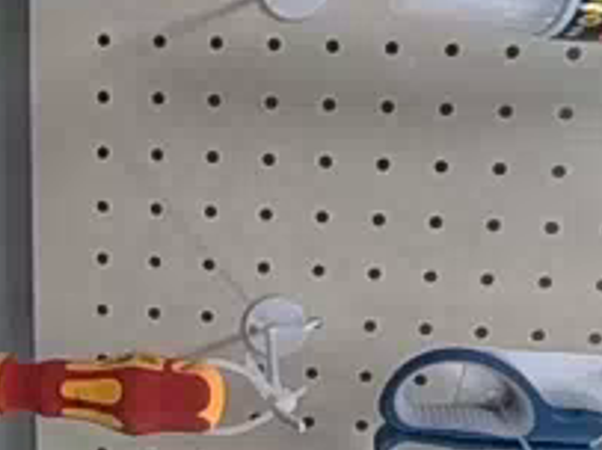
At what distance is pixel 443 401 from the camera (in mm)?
371

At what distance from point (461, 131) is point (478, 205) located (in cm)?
4.0

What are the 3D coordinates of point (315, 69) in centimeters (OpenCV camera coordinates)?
(0.7, -7.9, 32.6)

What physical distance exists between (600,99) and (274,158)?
0.163 meters

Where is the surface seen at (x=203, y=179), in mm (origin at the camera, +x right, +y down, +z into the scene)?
(-52, -24, 334)

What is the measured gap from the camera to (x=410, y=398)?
1.211ft

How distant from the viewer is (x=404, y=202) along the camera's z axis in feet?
1.132

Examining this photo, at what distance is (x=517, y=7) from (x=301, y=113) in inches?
4.89

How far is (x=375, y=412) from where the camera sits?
0.370 metres

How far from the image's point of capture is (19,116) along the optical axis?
13.53 inches

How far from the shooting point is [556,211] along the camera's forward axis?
0.352 m

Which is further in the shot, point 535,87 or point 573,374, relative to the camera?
point 535,87

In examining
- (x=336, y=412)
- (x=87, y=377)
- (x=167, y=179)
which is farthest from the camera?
(x=336, y=412)

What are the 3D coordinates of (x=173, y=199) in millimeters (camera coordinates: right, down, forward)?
(-68, -13, 336)

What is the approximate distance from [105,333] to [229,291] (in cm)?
7.4

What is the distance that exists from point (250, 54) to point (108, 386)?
0.174m

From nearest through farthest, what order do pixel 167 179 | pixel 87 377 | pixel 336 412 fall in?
1. pixel 87 377
2. pixel 167 179
3. pixel 336 412

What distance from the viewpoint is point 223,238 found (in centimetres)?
34.2

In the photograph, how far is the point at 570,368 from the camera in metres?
0.275

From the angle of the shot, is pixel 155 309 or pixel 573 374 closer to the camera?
pixel 573 374

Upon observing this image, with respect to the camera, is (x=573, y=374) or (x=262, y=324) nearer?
(x=573, y=374)

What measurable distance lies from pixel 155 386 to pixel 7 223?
0.557 feet

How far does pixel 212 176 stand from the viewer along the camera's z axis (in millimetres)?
334
